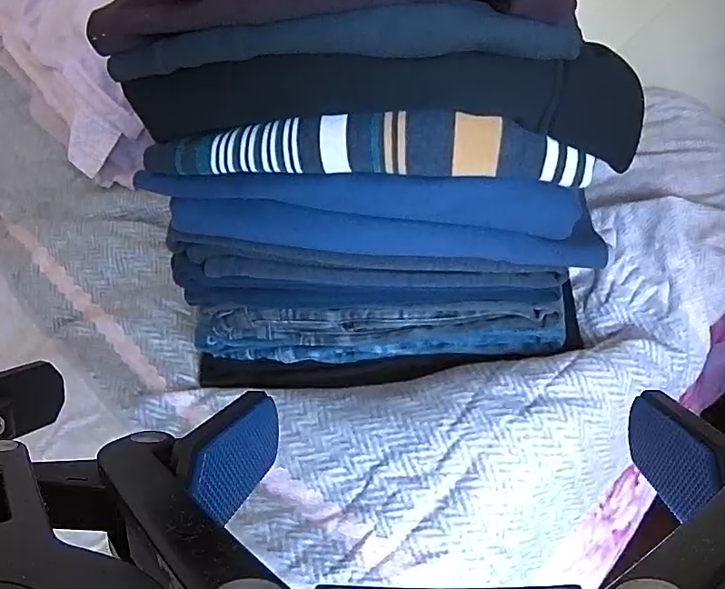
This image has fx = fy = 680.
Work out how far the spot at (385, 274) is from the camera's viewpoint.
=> 24.3 in
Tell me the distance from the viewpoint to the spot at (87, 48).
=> 36.5 in
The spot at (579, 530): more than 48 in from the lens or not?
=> no
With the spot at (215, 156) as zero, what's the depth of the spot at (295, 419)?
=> 5.8 in
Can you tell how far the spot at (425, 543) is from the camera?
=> 22.2 in
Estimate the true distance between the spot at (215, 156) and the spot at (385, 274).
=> 7.4 in
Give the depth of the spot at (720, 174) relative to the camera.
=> 27.3 in
